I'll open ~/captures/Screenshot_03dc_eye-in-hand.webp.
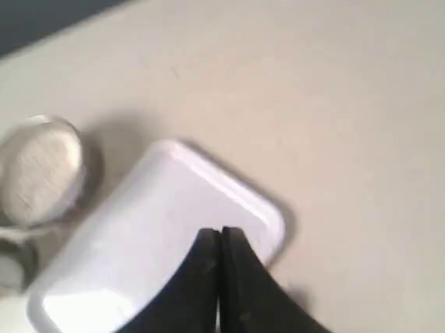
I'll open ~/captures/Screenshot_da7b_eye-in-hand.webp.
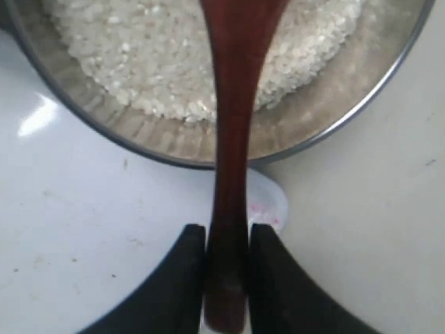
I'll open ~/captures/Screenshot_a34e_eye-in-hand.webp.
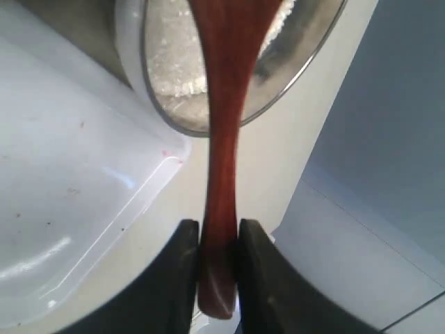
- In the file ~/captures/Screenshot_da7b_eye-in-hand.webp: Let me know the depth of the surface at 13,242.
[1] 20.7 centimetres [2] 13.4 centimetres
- [1] 20.7 centimetres
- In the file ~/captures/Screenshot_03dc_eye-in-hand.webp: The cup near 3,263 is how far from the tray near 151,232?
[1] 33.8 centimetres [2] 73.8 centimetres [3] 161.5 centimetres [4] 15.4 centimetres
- [4] 15.4 centimetres
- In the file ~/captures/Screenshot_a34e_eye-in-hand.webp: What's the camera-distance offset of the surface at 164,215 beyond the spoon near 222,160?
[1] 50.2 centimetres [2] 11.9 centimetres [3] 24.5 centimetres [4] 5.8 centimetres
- [3] 24.5 centimetres
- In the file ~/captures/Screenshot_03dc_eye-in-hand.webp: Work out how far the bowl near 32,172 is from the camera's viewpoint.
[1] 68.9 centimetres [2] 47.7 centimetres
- [2] 47.7 centimetres
